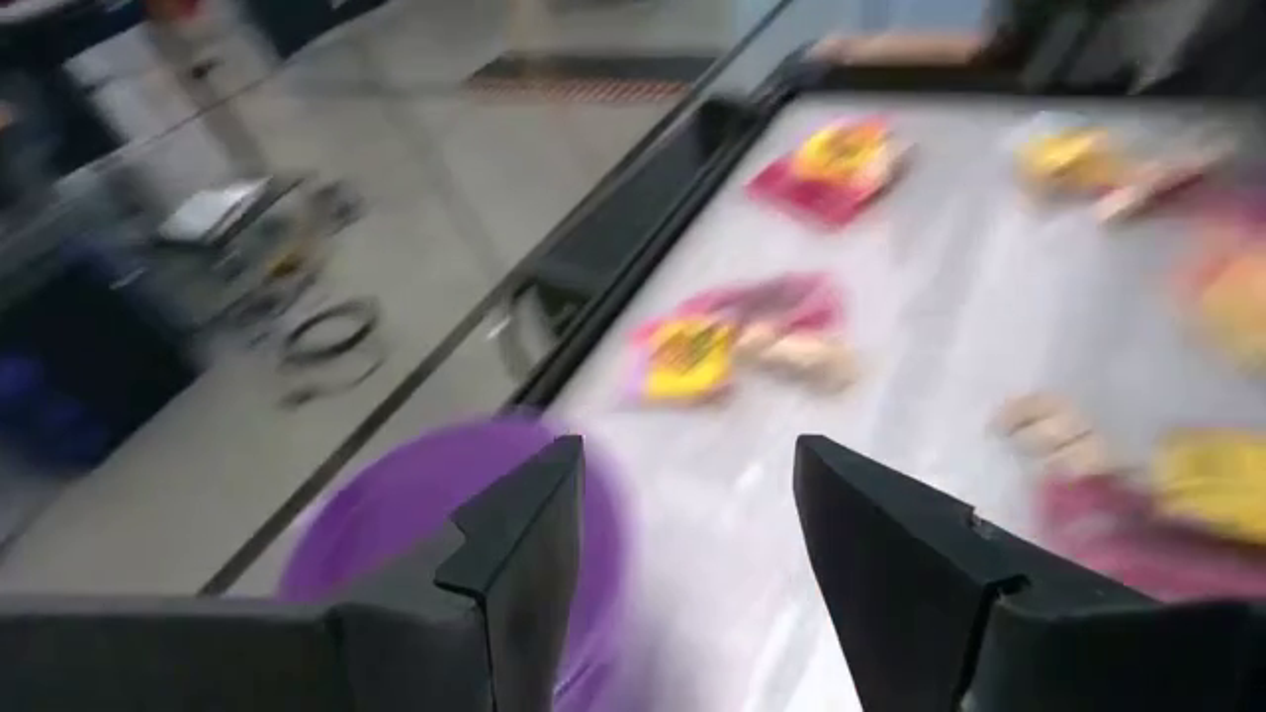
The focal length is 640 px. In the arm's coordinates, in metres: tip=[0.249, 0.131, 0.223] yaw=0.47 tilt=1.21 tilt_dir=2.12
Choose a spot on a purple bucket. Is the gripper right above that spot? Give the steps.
Purple bucket: at (392, 505)
Spot straight below the gripper: below the image
Offset right in the image: about -0.158 m
Offset up in the image: about 0.109 m
Image right, in the arm's axes = (cos(yaw), sin(yaw)) = (cos(0.47), sin(0.47)) = (0.892, 0.453)
Image up, in the arm's axes = (-sin(yaw), cos(yaw)) = (-0.453, 0.892)
Move = offset right * image right + offset up * image up = -0.158 * (0.892, 0.453) + 0.109 * (-0.453, 0.892) = (-0.190, 0.026) m
New position = tip + move = (0.249, 0.131) + (-0.190, 0.026) = (0.059, 0.157) m
Distance to move = sqrt((-0.190)^2 + 0.026^2) = 0.192 m
Lined up (within 0.02 m)? 0.192 >= 0.02, so no
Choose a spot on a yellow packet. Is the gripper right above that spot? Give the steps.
Yellow packet: at (1211, 461)
Spot straight below the gripper: below the image
Offset right in the image: about 0.233 m
Offset up in the image: about 0.135 m
Image right, in the arm's axes = (cos(yaw), sin(yaw)) = (cos(0.47), sin(0.47)) = (0.892, 0.453)
Image up, in the arm's axes = (-sin(yaw), cos(yaw)) = (-0.453, 0.892)
Move = offset right * image right + offset up * image up = 0.233 * (0.892, 0.453) + 0.135 * (-0.453, 0.892) = (0.147, 0.226) m
New position = tip + move = (0.249, 0.131) + (0.147, 0.226) = (0.396, 0.357) m
Distance to move = sqrt(0.147^2 + 0.226^2) = 0.270 m
Lined up (within 0.02 m)? 0.270 >= 0.02, so no
